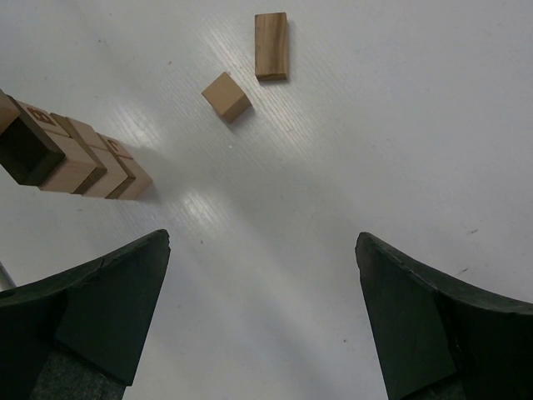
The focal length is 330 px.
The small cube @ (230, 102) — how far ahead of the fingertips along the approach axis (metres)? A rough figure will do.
0.17 m
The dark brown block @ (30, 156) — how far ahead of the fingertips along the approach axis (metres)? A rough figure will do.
0.07 m
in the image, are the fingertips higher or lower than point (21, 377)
Higher
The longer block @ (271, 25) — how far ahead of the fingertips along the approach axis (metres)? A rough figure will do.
0.24 m
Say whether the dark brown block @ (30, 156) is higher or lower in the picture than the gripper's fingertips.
Higher
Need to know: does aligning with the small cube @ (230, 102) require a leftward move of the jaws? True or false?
True
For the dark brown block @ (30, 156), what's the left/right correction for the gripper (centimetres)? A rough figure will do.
Left: 15 cm
